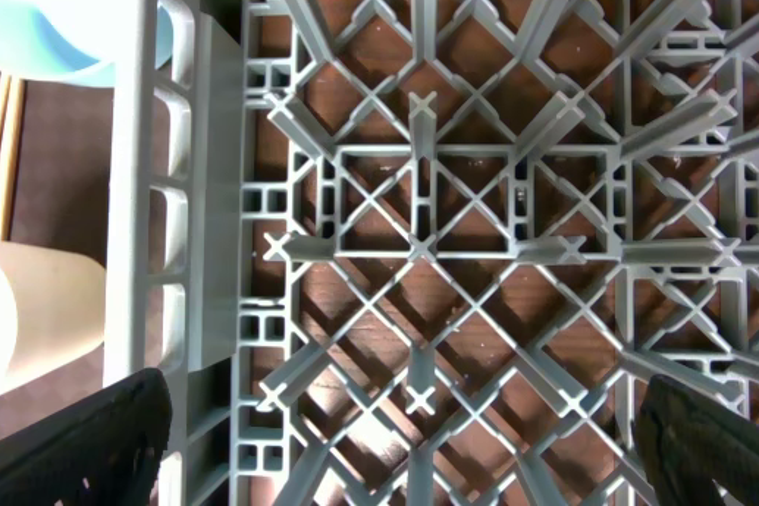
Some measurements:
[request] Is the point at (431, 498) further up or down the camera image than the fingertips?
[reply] down
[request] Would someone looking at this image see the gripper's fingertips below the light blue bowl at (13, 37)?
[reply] yes
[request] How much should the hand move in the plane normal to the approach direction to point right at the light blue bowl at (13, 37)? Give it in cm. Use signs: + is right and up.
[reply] -20.5, 6.5
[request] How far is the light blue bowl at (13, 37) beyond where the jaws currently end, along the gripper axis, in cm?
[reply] 19.8
